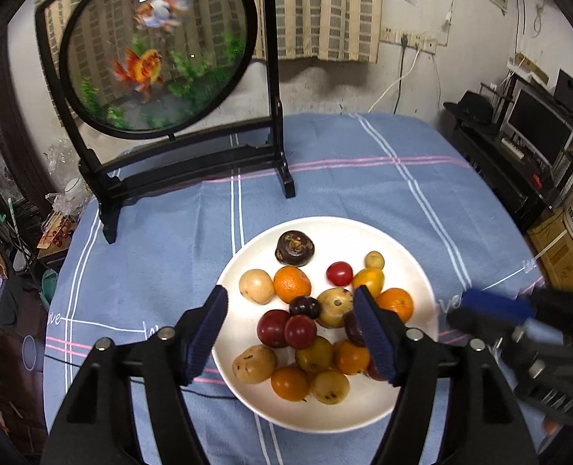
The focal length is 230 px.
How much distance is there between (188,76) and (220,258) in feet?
0.863

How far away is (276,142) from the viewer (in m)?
0.364

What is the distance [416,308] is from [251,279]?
7.71 inches

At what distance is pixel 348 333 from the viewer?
0.194m

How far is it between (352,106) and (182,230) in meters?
0.993

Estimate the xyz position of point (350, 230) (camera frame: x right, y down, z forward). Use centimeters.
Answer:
(8.3, -0.3, 29.5)

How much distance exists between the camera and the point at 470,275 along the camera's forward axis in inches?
10.23

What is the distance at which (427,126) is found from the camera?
52.1 cm

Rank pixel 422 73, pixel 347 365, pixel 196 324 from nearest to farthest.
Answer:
pixel 196 324 → pixel 347 365 → pixel 422 73

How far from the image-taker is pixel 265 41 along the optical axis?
23.7 cm

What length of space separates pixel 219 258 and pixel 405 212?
11.41 inches

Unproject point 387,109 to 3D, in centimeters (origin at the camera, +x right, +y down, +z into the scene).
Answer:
(49.7, -60.2, 94.4)

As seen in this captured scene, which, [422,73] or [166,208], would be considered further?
[422,73]

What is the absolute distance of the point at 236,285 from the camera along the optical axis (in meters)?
0.262

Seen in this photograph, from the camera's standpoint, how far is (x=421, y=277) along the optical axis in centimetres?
24.4

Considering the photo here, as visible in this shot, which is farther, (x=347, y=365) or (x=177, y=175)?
(x=177, y=175)

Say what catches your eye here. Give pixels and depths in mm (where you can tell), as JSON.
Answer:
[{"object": "monitor", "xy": [534, 120]}, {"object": "blue striped cloth", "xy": [384, 188], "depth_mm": 366}, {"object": "small tomato", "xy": [339, 273], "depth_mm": 257}, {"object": "white plate", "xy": [407, 252], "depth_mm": 263}, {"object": "round goldfish screen", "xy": [157, 56], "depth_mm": 206}, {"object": "small yellow fruit", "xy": [374, 260], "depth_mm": 270}]

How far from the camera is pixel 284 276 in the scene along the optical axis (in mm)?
241
